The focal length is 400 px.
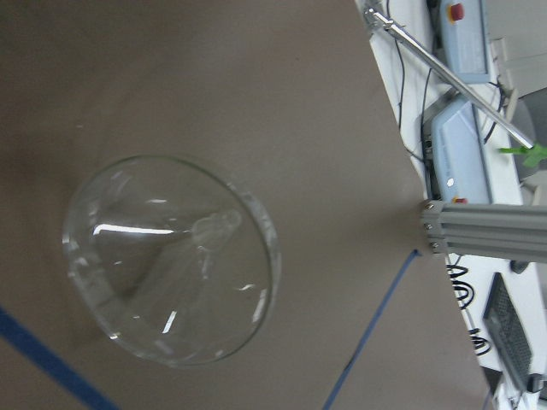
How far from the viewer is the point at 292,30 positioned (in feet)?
1.07

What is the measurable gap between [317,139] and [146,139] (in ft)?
0.53

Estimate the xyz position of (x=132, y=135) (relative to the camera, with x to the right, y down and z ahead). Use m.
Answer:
(-0.084, -0.043, 0.237)

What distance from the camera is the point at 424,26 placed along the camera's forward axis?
2.324ft

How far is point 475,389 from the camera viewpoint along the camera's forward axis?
2.086ft

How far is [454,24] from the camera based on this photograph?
72.0 cm

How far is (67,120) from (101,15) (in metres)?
0.06

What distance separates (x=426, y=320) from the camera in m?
0.51

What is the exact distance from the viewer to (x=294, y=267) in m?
0.34

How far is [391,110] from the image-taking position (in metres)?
0.43

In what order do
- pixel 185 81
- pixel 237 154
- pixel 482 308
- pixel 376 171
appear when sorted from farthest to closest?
pixel 482 308 > pixel 376 171 > pixel 237 154 > pixel 185 81

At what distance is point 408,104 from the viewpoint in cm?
67.0

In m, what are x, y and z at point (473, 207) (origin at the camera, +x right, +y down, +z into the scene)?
(0.228, 0.000, 0.451)

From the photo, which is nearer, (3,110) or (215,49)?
(3,110)

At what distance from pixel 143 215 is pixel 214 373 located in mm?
127

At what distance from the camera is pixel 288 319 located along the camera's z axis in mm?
334

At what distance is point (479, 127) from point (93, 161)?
802 mm

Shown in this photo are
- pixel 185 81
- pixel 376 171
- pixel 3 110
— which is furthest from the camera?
pixel 376 171

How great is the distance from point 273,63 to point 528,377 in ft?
4.16

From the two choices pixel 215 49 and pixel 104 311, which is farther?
pixel 215 49

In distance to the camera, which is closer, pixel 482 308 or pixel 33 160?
pixel 33 160

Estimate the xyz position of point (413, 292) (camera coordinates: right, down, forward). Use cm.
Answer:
(16.9, 10.4, 48.0)

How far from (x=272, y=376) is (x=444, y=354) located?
1.092 feet
